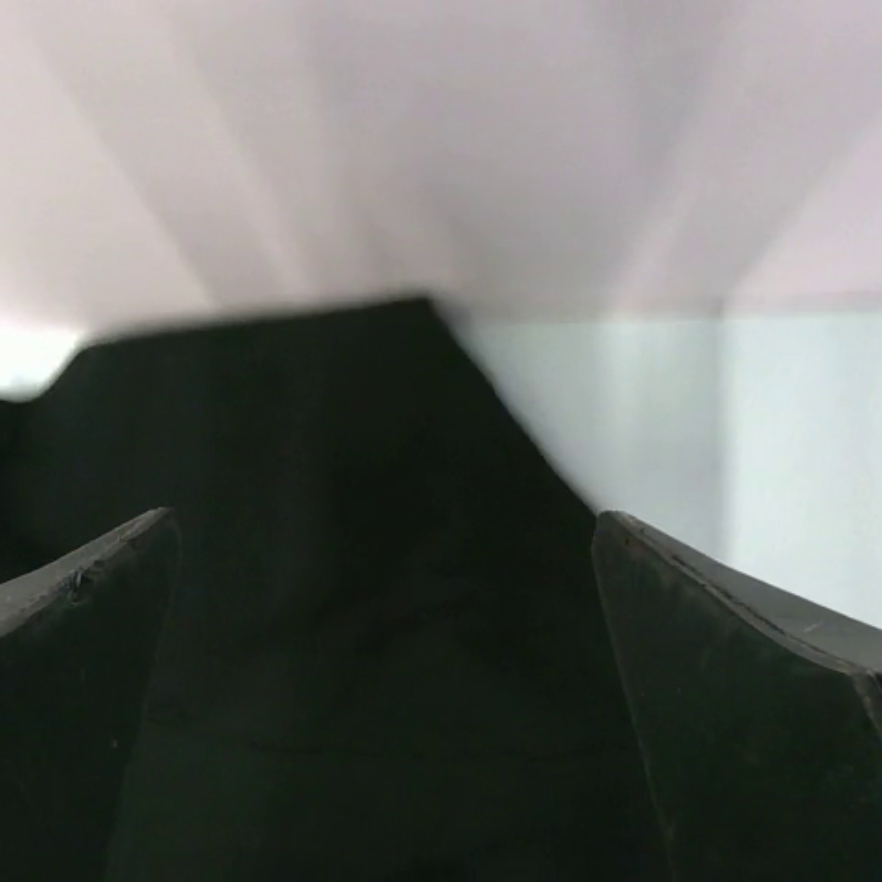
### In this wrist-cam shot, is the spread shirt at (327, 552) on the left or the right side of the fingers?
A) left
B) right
A) left

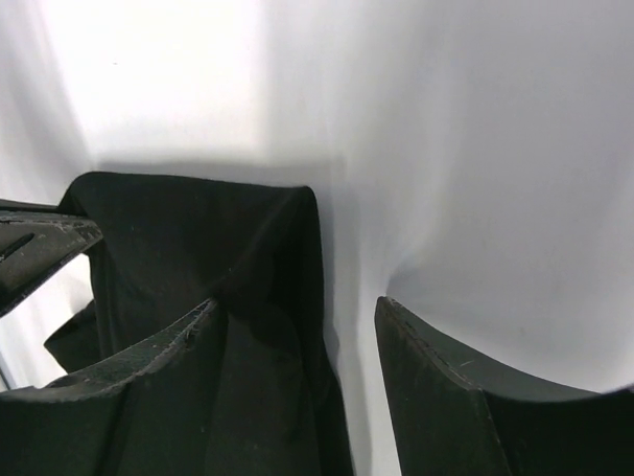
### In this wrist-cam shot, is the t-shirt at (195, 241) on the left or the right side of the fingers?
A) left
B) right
A) left

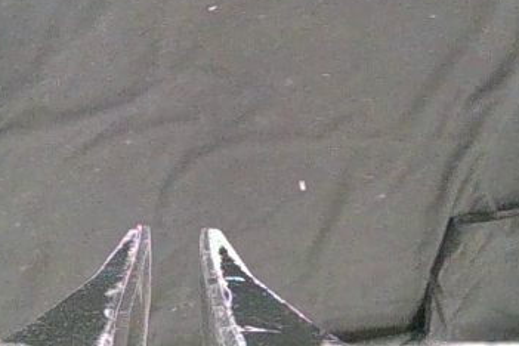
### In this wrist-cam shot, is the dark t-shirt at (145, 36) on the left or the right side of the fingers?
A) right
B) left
B) left

